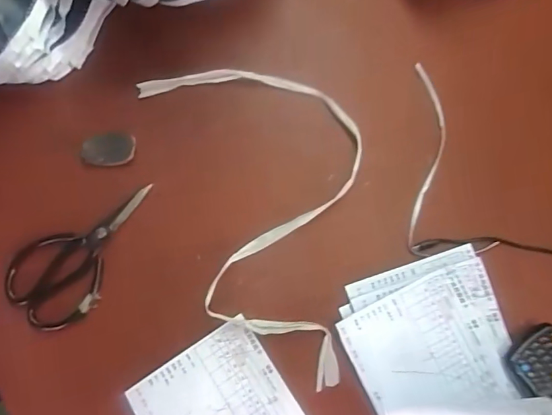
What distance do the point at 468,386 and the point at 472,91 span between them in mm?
348

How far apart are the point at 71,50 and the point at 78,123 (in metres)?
0.092

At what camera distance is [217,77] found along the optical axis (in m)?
0.551

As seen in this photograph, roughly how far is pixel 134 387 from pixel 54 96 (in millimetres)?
369

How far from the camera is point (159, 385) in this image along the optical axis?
471 mm

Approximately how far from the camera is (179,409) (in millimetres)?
466

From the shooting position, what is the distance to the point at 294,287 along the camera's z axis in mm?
502

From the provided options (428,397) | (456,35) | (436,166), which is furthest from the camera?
(456,35)

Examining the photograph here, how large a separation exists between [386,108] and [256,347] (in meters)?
0.346

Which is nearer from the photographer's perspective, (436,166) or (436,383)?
(436,383)

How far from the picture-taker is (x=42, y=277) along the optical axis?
1.648ft

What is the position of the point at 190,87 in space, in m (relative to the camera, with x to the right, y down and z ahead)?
(-0.108, -0.151, 0.558)

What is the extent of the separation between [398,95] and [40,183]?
46.6cm

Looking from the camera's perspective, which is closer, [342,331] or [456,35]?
[342,331]

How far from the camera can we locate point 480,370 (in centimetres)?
47.3

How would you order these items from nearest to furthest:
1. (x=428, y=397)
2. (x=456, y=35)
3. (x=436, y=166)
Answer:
1. (x=428, y=397)
2. (x=436, y=166)
3. (x=456, y=35)

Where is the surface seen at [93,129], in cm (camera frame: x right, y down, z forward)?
(-22.4, -9.6, 54.6)

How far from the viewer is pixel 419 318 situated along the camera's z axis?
1.577 ft

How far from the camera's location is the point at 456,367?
47.4 centimetres

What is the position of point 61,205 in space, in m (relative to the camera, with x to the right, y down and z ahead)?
(-0.254, -0.002, 0.528)

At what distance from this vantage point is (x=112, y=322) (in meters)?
0.517

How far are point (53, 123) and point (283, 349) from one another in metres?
0.390
